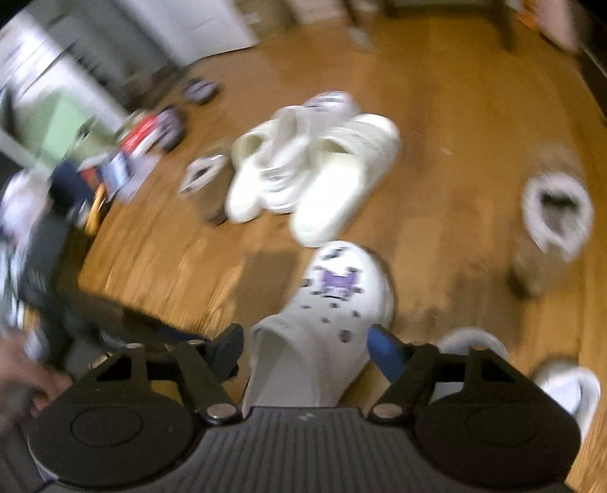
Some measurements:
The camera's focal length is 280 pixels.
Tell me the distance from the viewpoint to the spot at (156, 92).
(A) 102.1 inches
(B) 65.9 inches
B
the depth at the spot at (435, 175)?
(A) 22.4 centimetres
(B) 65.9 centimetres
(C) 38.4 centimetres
C
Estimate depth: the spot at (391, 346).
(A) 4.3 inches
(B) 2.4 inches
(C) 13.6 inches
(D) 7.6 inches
A
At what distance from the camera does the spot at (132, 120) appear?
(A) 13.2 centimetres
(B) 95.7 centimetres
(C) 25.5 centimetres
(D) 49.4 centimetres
B
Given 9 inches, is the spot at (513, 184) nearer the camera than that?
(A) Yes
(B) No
B
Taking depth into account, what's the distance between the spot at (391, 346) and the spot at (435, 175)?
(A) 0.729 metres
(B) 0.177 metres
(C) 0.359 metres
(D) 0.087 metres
C
